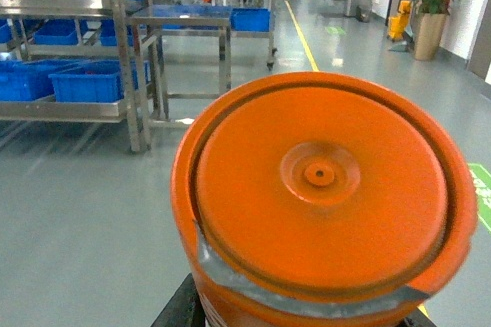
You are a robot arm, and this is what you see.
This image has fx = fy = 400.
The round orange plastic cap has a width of 4.0 cm.
